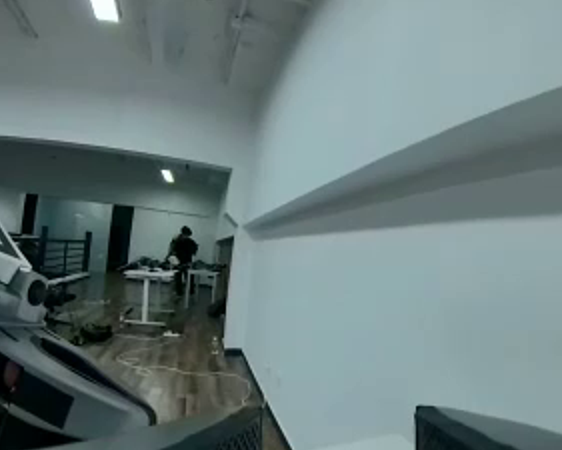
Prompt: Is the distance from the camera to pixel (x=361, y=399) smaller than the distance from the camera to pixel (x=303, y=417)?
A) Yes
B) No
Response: A

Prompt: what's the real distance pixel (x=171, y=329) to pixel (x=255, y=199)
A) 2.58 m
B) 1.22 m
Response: A

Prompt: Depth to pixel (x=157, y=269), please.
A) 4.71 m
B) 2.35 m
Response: A

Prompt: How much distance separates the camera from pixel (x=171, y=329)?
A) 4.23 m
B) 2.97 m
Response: A

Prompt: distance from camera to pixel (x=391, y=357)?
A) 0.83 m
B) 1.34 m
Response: A

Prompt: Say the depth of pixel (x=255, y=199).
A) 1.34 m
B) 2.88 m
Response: B

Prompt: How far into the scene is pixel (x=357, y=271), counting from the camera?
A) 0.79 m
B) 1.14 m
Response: B

